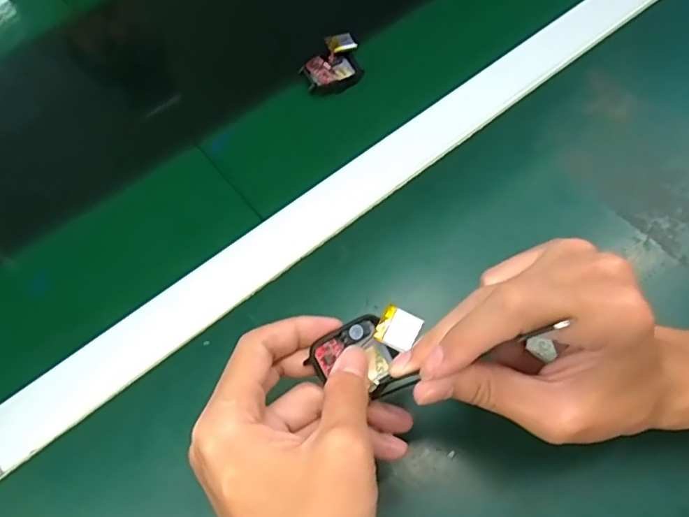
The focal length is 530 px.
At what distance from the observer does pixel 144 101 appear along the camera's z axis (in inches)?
42.39

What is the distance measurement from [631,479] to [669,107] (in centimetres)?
28.6

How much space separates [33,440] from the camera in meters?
0.317

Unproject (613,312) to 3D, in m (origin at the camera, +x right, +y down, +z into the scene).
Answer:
(0.106, 0.021, 0.210)

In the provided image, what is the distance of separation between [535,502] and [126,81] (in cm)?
102.8

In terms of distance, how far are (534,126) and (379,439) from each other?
0.274 metres

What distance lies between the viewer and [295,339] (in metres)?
0.267

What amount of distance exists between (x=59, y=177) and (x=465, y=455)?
3.040 feet

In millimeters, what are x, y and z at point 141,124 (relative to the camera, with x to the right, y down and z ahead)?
(-418, -277, 1094)

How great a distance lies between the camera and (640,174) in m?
0.386

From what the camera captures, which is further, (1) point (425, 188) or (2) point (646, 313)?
(1) point (425, 188)

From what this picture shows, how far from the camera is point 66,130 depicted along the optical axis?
3.180 ft

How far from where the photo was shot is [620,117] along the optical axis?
1.365 feet

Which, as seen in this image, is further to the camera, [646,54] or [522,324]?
[646,54]

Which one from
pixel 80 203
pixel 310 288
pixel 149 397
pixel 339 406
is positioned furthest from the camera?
pixel 80 203

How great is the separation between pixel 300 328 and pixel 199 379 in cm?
9.8

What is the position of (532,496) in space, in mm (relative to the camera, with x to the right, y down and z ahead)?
(104, 131, 293)

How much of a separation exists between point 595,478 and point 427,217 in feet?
0.631

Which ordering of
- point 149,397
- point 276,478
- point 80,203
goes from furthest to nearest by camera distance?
point 80,203 > point 149,397 > point 276,478

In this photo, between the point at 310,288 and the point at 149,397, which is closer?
the point at 149,397

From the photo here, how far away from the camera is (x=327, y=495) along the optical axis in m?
0.203

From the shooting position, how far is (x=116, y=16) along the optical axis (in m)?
0.965

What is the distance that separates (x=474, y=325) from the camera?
0.214 meters
